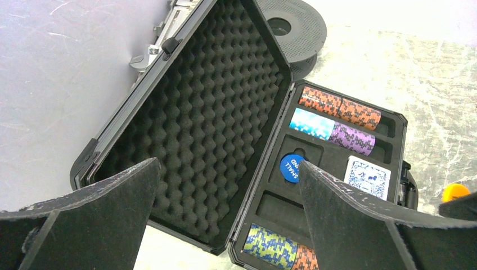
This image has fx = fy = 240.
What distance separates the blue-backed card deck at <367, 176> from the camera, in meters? 0.370
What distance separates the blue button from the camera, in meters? 0.403
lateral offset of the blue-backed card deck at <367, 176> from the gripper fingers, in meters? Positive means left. -0.203
